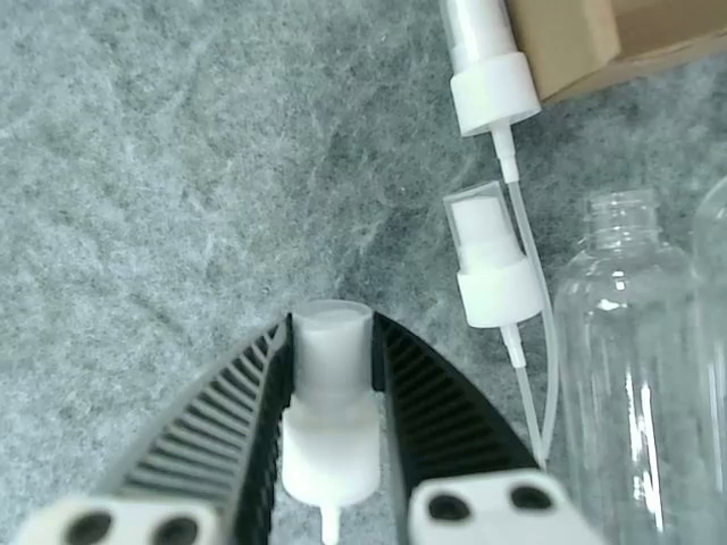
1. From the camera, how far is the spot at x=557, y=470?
6.8in
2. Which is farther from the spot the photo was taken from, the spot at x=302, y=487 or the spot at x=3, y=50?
the spot at x=3, y=50
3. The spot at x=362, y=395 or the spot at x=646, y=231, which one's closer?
the spot at x=362, y=395
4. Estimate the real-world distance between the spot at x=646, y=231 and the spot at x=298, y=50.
4.7in
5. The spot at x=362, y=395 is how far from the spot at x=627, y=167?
4.2in
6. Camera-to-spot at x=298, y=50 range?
6.0in
